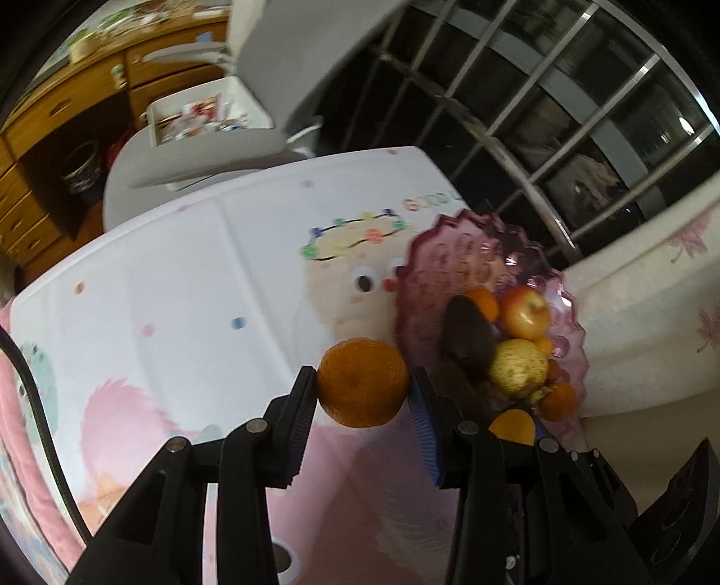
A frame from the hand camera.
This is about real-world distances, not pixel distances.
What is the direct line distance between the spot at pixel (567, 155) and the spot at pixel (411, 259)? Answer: 0.356 metres
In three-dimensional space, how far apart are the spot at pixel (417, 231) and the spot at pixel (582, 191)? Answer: 0.315 metres
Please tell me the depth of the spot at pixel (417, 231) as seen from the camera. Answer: 0.326 metres
